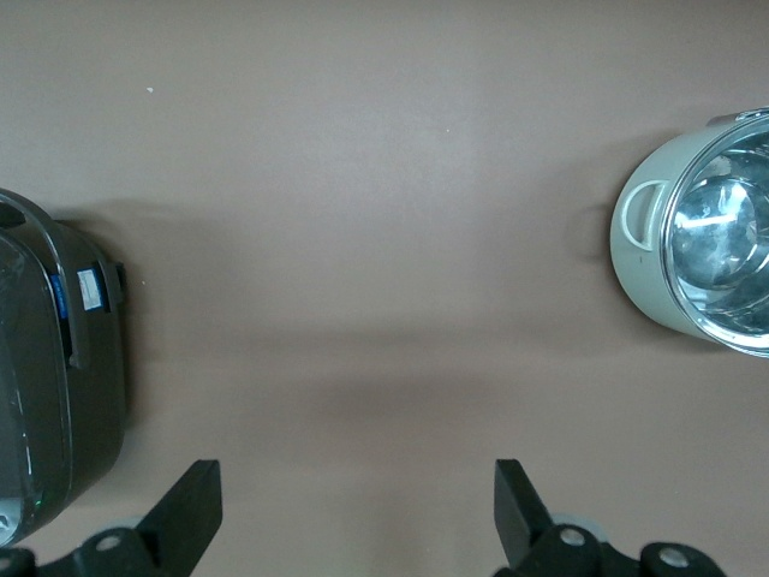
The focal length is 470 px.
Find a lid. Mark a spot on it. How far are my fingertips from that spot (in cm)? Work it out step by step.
Where the fingertips would meet: at (358, 469), depth ≈ 16.4 cm
Lid: at (716, 216), depth ≈ 55.2 cm
Forward = object depth - fingertip depth = 55.2 - 16.4 = 38.8 cm
Right of the fingertips ≈ 40.4 cm
Down from the fingertips ≈ -15.4 cm
Total distance = √(forward² + right² + down²) = √(38.8² + 40.4² + (-15.4)²) = 58.1 cm
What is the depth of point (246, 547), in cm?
66.4
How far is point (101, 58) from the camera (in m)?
0.576
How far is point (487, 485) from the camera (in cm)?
63.9
